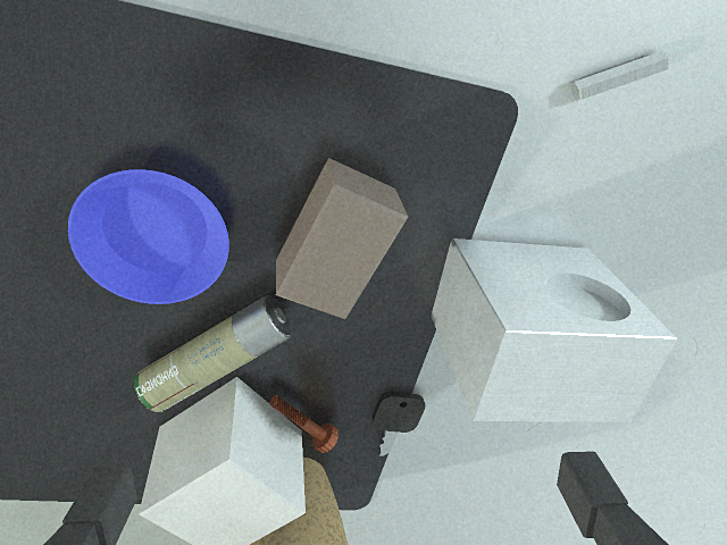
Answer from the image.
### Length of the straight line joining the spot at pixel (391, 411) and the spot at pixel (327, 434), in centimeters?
3.5 cm

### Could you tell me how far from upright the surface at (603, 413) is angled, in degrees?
90°

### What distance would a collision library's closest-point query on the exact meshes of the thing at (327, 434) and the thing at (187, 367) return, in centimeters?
3.1 cm

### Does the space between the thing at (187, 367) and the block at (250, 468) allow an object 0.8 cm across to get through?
yes

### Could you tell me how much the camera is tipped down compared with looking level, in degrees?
57°

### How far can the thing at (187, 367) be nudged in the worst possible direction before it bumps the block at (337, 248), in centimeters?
1.5 cm

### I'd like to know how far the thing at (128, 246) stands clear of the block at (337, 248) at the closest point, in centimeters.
2.0 cm

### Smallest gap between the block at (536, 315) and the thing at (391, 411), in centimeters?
4.9 cm

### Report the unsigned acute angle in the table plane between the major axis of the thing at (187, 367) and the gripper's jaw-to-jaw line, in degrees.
31°

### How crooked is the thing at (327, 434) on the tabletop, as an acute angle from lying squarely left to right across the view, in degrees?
52°

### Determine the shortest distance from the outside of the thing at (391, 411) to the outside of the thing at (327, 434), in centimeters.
1.9 cm

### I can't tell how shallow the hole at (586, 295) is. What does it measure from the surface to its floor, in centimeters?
0.6 cm

